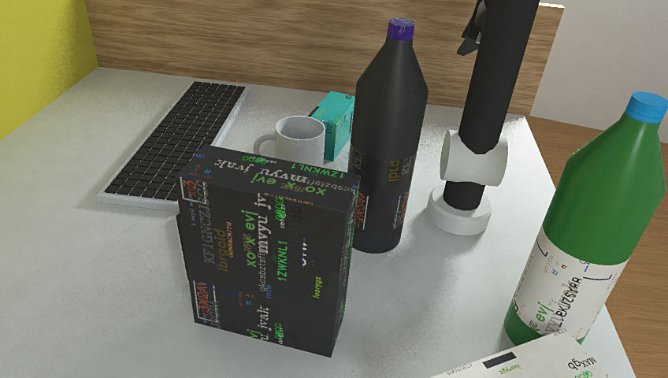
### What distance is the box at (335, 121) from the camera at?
The camera is 868 millimetres from the box at (335, 121).

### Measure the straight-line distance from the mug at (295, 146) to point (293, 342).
Around 336 millimetres, point to point.

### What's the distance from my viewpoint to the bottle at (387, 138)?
Approximately 604 millimetres.

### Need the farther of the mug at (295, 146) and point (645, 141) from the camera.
The mug at (295, 146), I'd say.

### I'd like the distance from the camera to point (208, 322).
585 millimetres.

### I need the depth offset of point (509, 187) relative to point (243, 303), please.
The gap is 322 millimetres.

